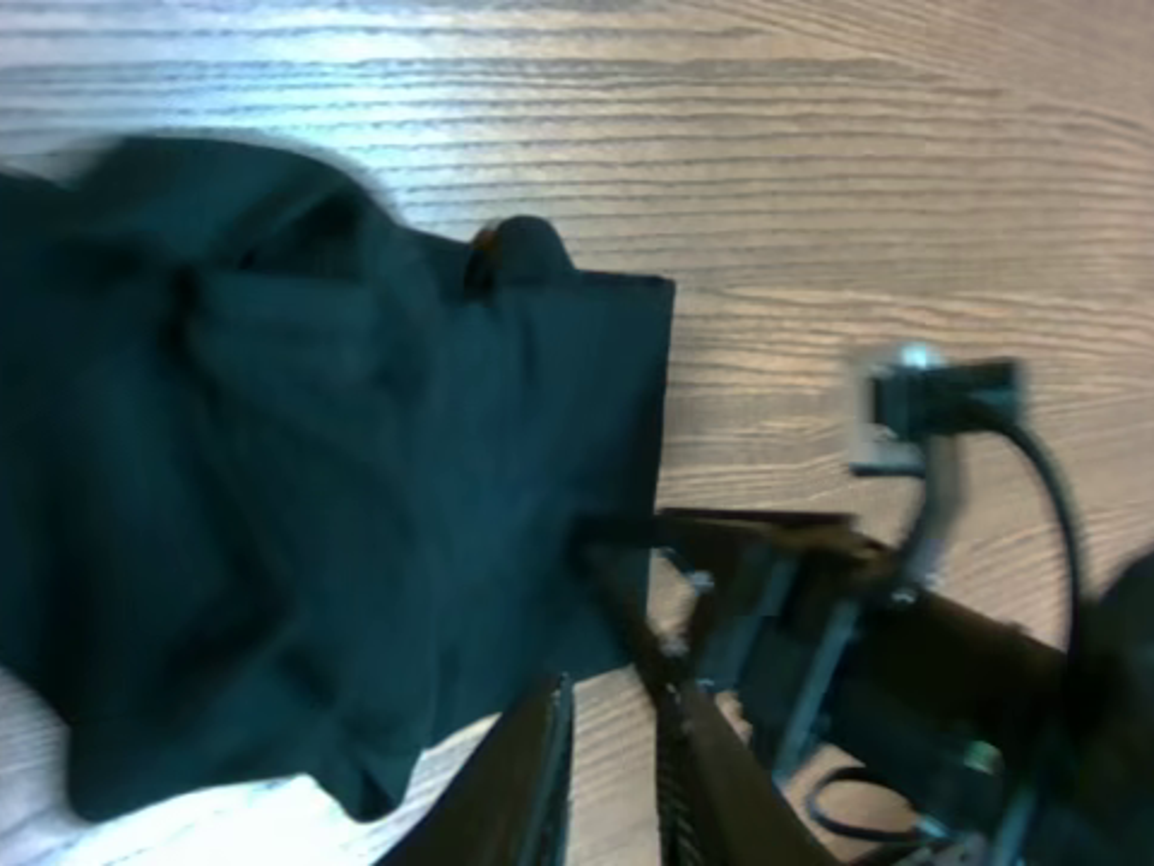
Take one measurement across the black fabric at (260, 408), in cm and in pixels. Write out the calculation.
Physical span ≈ 21.8 cm
Endpoints: (260, 147), (260, 778)
Apparent span = 778 - 147 = 631 px
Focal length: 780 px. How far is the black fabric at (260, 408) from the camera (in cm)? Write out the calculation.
Distance = focal length * physical span / apparent span = 780 * 21.8 / 631 = 26.9 cm
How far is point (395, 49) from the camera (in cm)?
28.0
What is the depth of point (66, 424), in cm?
23.3
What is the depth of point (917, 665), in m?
0.214
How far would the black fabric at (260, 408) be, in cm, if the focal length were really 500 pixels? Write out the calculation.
Distance = focal length * physical span / apparent span = 500 * 21.8 / 631 = 17.3 cm
